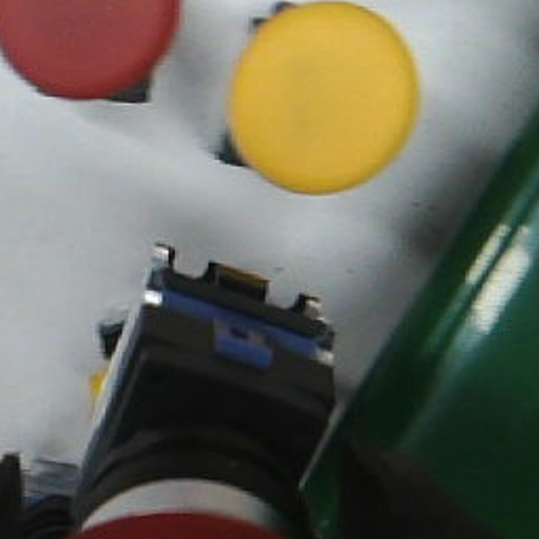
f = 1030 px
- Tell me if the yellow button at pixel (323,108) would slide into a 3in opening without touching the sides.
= Yep
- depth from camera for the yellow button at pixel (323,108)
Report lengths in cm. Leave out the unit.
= 20.5
